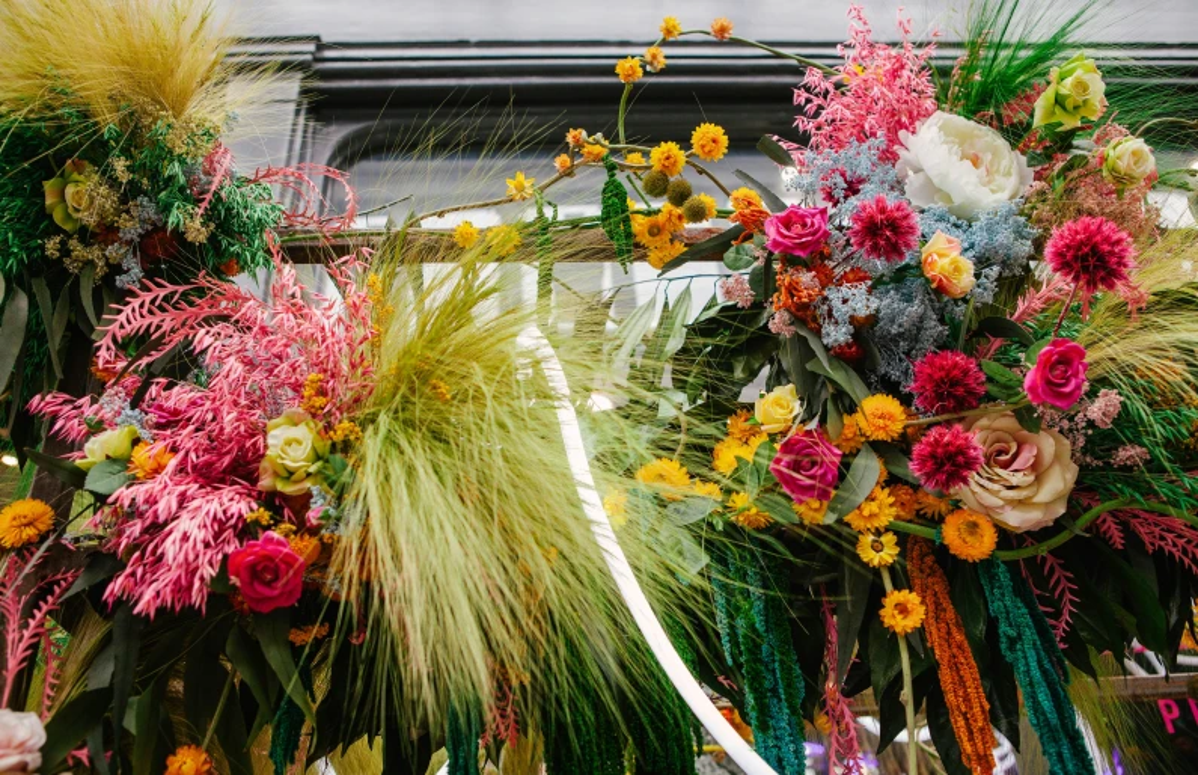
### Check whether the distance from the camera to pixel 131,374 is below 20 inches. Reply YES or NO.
NO

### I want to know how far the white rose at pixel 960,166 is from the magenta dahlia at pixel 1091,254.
8.5 inches

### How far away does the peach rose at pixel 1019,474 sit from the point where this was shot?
44.7 inches

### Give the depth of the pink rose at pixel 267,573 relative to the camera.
42.1 inches

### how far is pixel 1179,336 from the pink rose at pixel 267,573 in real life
34.2 inches

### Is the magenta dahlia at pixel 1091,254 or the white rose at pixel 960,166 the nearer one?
the magenta dahlia

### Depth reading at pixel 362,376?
46.1 inches

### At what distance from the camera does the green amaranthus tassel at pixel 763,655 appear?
46.3 inches

